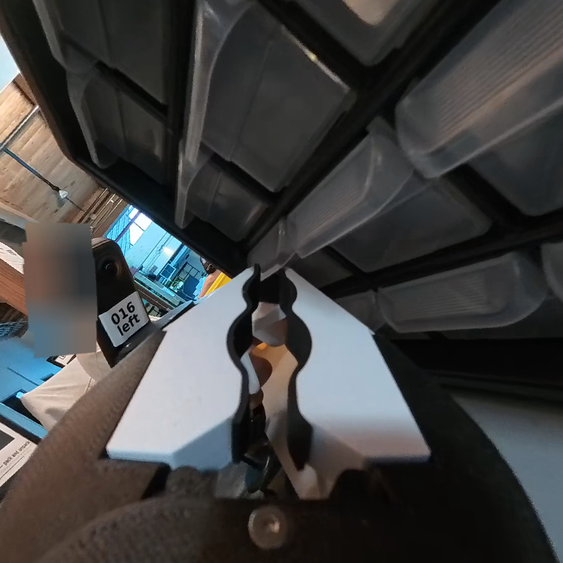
Query: Need the farther of the spot at (559, 454) and the spot at (352, 442) from the camera.
[a] the spot at (352, 442) [b] the spot at (559, 454)
Result: [b] the spot at (559, 454)
Query: Depth to the spot at (161, 332), please.
[a] 6.5 centimetres [b] 9.3 centimetres
Result: [b] 9.3 centimetres
Query: What is the depth separation between the spot at (244, 461) and the spot at (29, 203), the farther of the two?
[a] 2410.3 centimetres [b] 1351.4 centimetres [c] 424.8 centimetres [d] 757.7 centimetres
Result: [c] 424.8 centimetres
Query: Is the spot at (316, 468) more than 10 centimetres from where the picture was taken?
[a] Yes [b] No
Result: [b] No
Query: I want to know how far the spot at (559, 454) is from the spot at (29, 203).
[a] 313.1 centimetres [b] 1073.5 centimetres [c] 579.7 centimetres [d] 169.1 centimetres
Result: [c] 579.7 centimetres
Query: What's the range from the camera to the spot at (3, 493)?
[a] 61.0 centimetres [b] 116.5 centimetres [c] 16.8 centimetres [d] 32.0 centimetres
Result: [a] 61.0 centimetres
Query: Could you tell me how far apart the spot at (3, 493) and the spot at (161, 332) really are?
[a] 51.9 centimetres [b] 83.4 centimetres
Result: [b] 83.4 centimetres
Query: How far is it from the spot at (316, 468) over to the spot at (352, 442)?
Result: 1.4 centimetres
